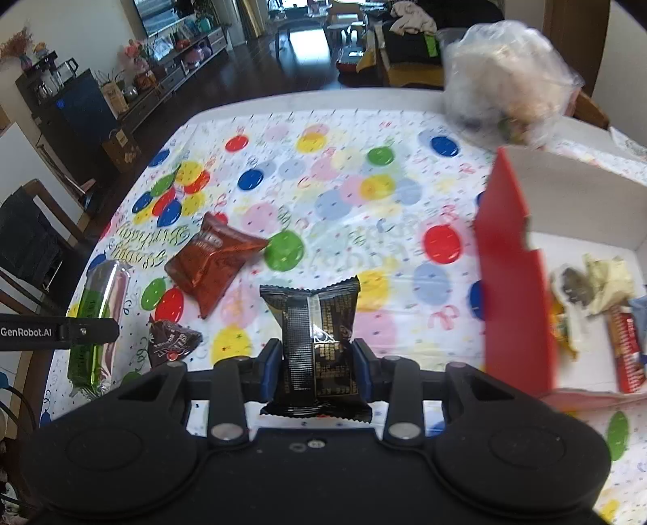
The small dark candy packet at (x=172, y=343) vs the red box at (x=514, y=283), which is nearer the lens?
[a] the small dark candy packet
[b] the red box
[b]

Looking at this photo, what's the depth of the black wrapped snack at (x=320, y=335)?
[a] 9.1 centimeters
[b] 4.4 centimeters
[c] 13.2 centimeters
[d] 6.3 centimeters
[c]

From the camera's point of view, which is nearer: the surface at (x=359, y=77) or the brown Oreo packet at (x=214, y=259)?
[a] the surface at (x=359, y=77)
[b] the brown Oreo packet at (x=214, y=259)
[b]

Is the surface at (x=566, y=240) nearer the camera than the surface at (x=126, y=119) is?
[a] No
[b] Yes
[b]

